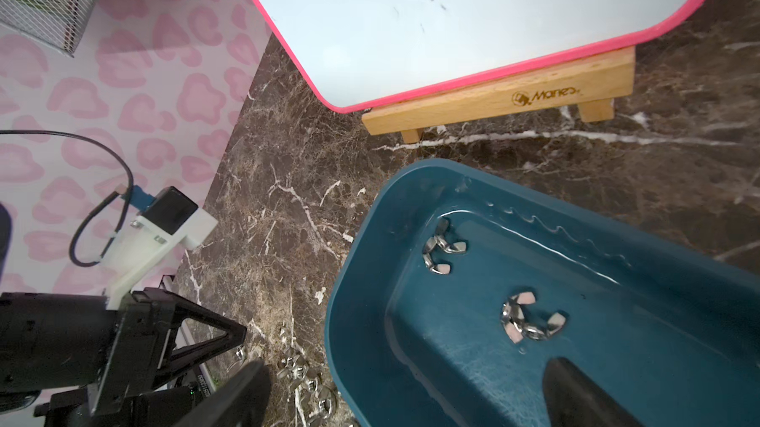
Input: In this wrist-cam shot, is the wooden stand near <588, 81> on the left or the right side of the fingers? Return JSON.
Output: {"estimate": "right"}
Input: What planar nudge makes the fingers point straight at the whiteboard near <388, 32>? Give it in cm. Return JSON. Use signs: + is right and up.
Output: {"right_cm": -1.1, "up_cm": 10.8}
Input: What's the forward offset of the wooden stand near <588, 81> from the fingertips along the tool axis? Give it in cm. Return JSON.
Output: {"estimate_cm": 11.0}
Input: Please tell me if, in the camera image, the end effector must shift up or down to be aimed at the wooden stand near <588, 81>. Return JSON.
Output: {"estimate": "up"}
